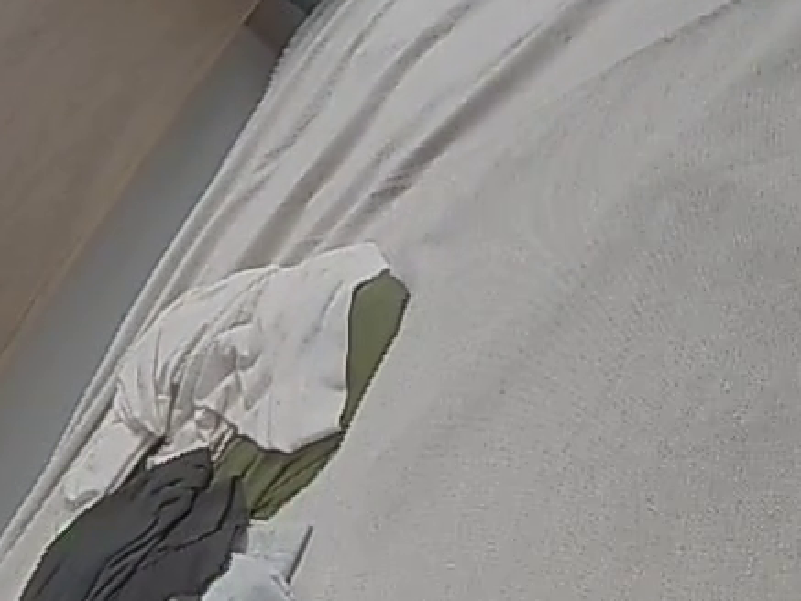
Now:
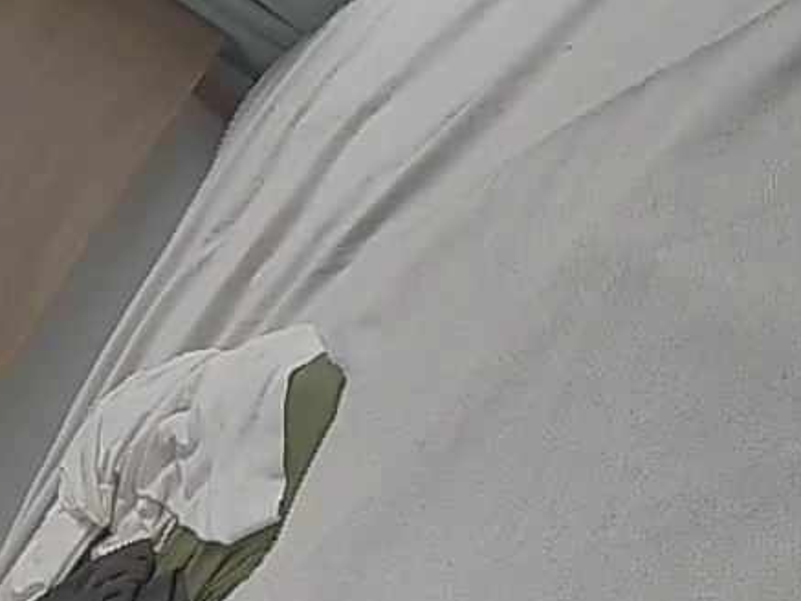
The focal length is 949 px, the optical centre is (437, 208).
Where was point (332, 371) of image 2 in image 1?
[396, 286]
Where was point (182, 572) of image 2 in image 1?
[241, 479]
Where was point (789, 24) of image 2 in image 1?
out of view
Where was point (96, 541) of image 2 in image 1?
[151, 450]
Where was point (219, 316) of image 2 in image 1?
[275, 236]
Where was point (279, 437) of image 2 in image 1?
[342, 348]
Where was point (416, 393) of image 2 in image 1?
[482, 308]
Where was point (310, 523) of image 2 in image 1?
[372, 433]
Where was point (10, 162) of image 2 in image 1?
[64, 84]
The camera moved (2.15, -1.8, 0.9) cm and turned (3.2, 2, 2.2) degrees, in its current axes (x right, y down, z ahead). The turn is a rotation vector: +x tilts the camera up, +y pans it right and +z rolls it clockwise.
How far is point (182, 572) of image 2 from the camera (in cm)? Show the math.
Match in image 1: (241, 479)
Lens distortion: too large to triangulate
Depth by eye ~ 56.5 cm
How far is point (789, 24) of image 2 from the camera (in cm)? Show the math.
Match in image 1: out of view, so can't triangulate
Depth by eye ~ 46.0 cm
